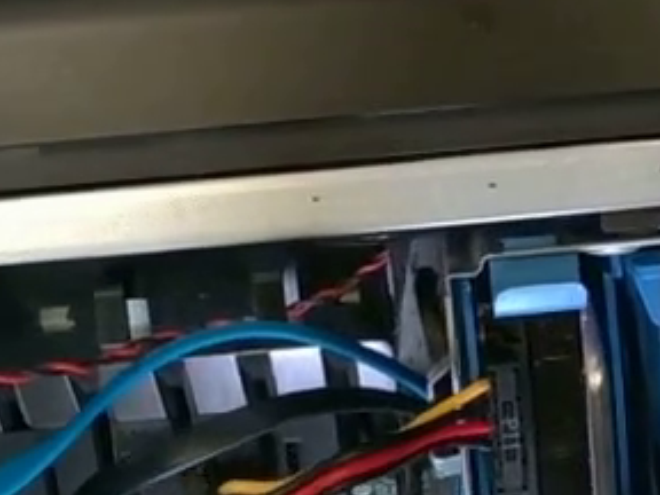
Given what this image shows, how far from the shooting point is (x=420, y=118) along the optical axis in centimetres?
14.2

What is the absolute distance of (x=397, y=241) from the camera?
0.691 feet

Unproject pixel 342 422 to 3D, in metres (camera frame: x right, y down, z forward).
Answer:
(0.004, 0.043, 0.228)

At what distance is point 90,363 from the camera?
8.67 inches

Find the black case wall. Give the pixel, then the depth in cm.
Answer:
(301,35), 14.2 cm

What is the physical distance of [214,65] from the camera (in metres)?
0.144

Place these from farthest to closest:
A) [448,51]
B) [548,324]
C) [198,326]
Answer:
[198,326] > [548,324] > [448,51]

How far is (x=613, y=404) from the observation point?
0.186 m

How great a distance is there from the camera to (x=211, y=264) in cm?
21.8

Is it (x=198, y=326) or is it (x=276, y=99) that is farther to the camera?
(x=198, y=326)

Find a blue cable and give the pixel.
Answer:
[17, 475]

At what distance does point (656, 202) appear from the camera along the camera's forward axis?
0.140 m

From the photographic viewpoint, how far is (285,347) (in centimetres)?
21.9

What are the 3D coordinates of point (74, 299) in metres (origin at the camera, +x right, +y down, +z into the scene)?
(-0.059, 0.012, 0.224)

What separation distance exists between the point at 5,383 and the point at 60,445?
4.2 cm

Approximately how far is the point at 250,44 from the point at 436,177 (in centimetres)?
3.6

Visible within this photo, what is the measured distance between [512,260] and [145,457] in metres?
0.091

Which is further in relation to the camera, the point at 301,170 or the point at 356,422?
the point at 356,422

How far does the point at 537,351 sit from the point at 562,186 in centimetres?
3.6
